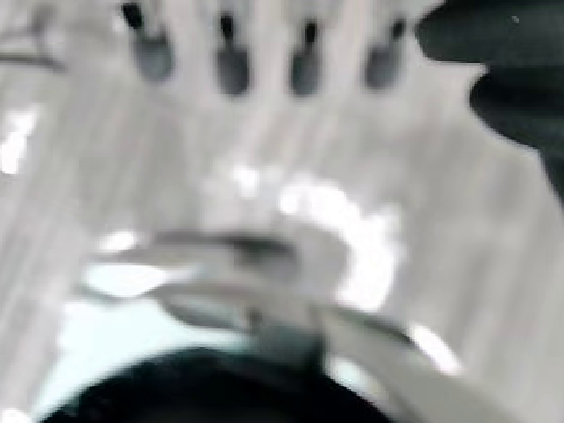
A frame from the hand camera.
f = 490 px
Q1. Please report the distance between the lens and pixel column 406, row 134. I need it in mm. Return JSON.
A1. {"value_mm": 618}

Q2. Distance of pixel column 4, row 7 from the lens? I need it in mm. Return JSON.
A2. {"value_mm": 572}

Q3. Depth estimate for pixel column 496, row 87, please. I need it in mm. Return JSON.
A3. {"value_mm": 67}

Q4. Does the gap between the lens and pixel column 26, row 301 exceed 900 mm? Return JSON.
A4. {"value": false}

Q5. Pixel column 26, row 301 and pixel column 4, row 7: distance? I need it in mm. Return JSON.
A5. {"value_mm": 363}

